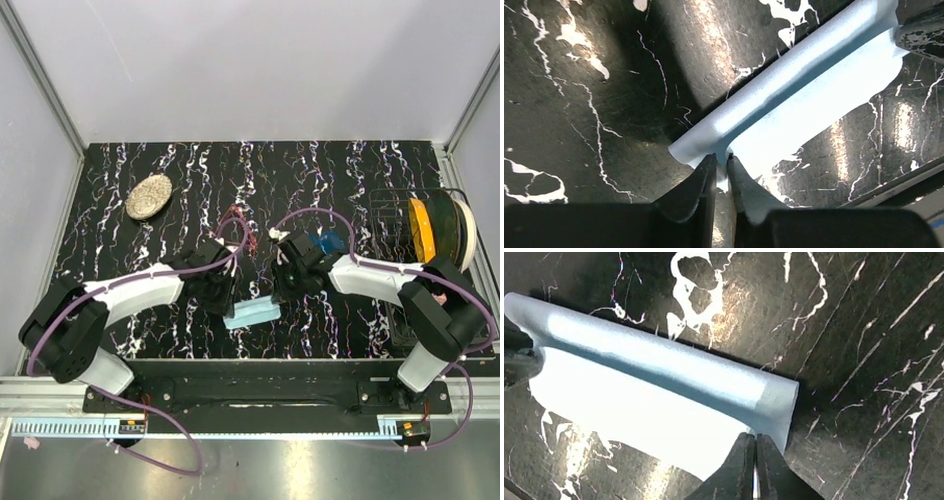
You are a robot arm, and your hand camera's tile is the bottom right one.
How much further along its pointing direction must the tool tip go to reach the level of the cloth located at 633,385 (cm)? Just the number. 2.7
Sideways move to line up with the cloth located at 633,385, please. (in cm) 5.3 left
